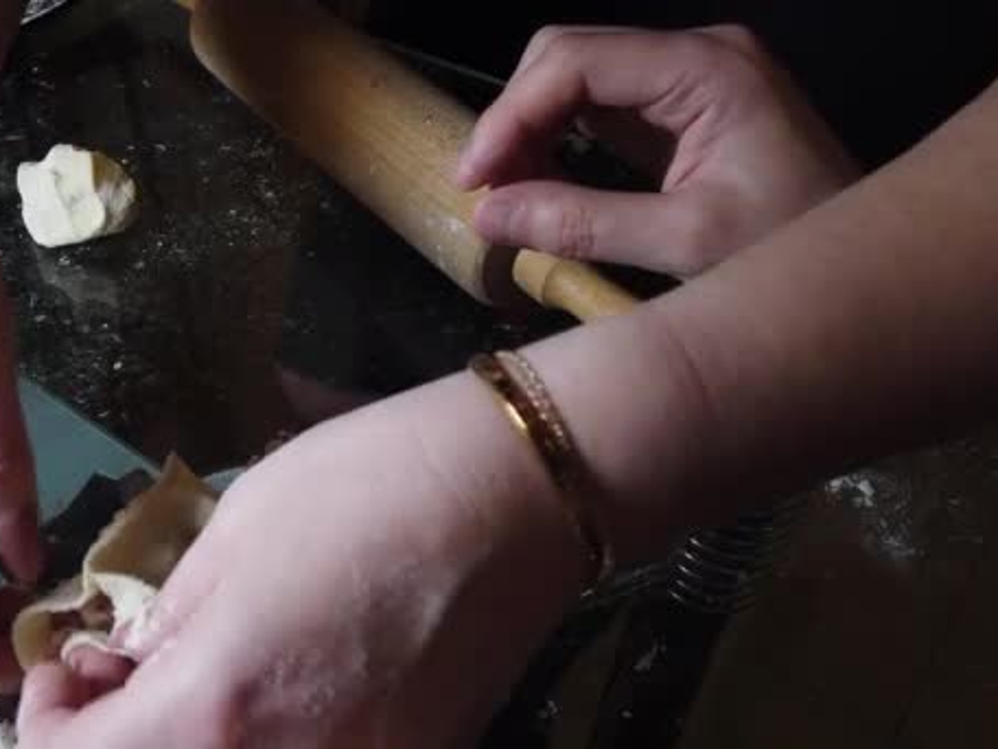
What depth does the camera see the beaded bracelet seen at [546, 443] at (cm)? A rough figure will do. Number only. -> 40
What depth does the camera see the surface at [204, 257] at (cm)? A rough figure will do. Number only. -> 67
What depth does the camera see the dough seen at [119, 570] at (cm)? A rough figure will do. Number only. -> 48
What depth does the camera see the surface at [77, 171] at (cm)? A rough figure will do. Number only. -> 66
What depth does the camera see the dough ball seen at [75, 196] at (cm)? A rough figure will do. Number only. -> 66
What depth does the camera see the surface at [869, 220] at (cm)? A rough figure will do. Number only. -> 43
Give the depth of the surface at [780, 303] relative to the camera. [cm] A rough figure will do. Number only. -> 42
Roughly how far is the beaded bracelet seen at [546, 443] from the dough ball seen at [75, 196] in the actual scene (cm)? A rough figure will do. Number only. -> 30
